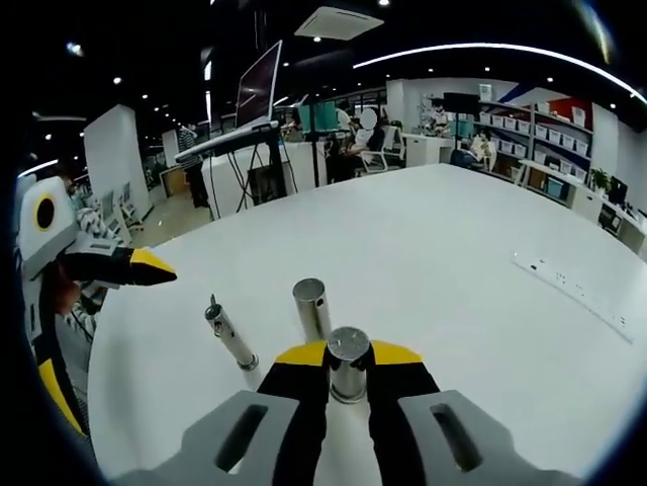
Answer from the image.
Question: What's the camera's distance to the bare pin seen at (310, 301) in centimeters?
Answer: about 12.0 centimeters

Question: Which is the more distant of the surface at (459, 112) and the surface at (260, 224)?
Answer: the surface at (459, 112)

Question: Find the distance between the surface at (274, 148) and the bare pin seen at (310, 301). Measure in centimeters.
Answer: about 65.8 centimeters

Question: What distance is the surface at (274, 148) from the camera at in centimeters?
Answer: about 63.7 centimeters

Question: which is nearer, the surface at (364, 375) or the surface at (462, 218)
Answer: the surface at (364, 375)

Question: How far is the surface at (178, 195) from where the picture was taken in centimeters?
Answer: about 389.3 centimeters

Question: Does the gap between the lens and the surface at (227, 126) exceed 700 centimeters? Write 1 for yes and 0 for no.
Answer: 0

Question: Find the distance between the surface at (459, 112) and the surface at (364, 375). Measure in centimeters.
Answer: about 387.7 centimeters

